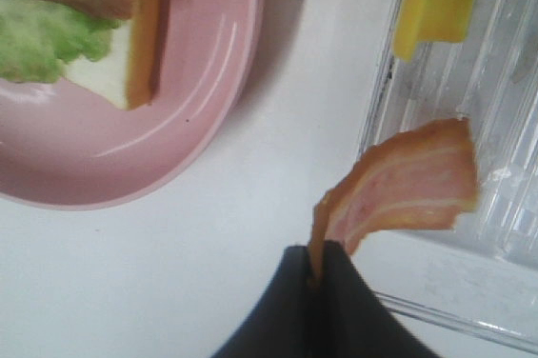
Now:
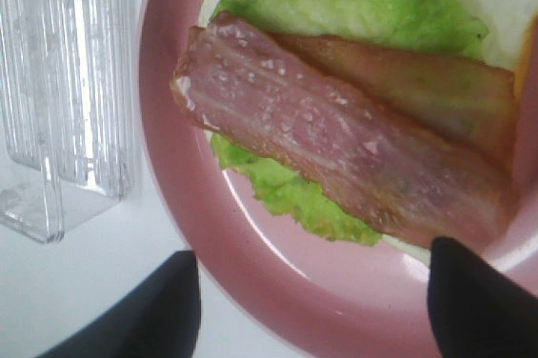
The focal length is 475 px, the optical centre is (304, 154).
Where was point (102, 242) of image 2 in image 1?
out of view
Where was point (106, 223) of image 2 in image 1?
out of view
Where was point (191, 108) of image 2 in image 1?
out of view
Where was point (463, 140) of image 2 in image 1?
out of view
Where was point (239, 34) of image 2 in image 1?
out of view
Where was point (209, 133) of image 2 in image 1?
out of view
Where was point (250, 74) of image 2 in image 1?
out of view
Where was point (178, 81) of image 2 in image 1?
out of view
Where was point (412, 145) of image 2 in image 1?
out of view
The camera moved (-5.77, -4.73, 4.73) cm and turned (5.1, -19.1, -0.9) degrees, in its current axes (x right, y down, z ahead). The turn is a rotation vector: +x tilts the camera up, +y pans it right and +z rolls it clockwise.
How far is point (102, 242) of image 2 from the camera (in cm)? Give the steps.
Match in image 1: out of view, so can't triangulate
Depth: about 31.7 cm
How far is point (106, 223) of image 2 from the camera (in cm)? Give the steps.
Match in image 1: out of view, so can't triangulate
Depth: about 31.0 cm
